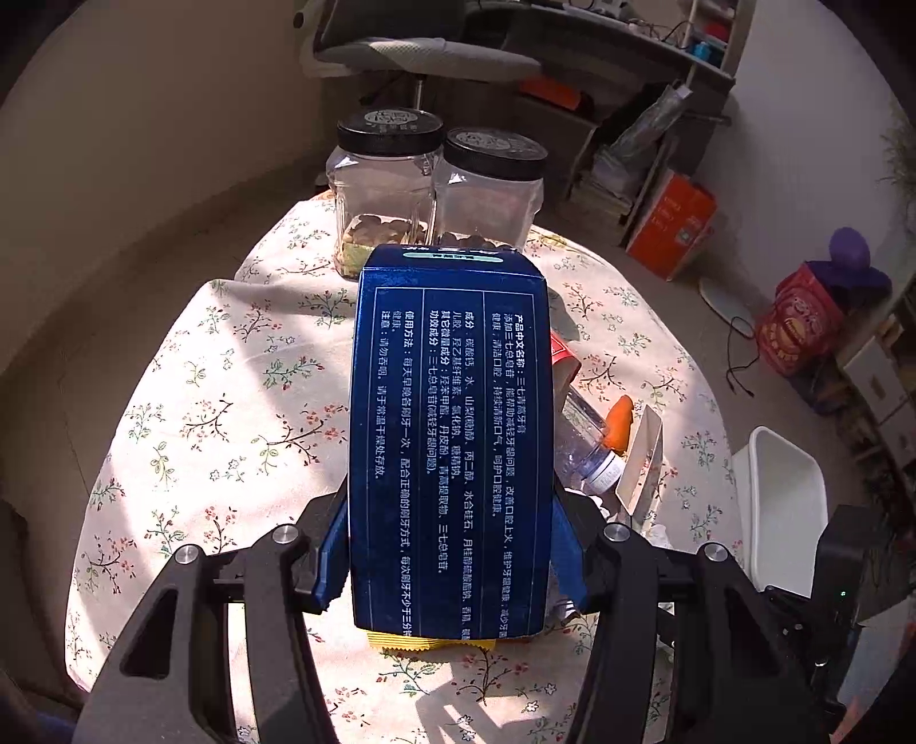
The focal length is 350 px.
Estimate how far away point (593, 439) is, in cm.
23.5
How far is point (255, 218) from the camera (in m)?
0.884
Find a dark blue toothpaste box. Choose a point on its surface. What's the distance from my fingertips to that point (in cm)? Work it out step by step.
Where the fingertips would meet: at (450, 470), depth ≈ 13.1 cm
Dark blue toothpaste box: at (453, 435), depth ≈ 8.9 cm
Forward = object depth − fingertip depth = 8.9 − 13.1 = -4.2 cm
Right of the fingertips ≈ 0.1 cm
Down from the fingertips ≈ -2.0 cm
Straight-line distance = √(forward² + right² + down²) = √((-4.2)² + 0.1² + (-2.0)²) = 4.7 cm
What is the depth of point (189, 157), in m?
0.618
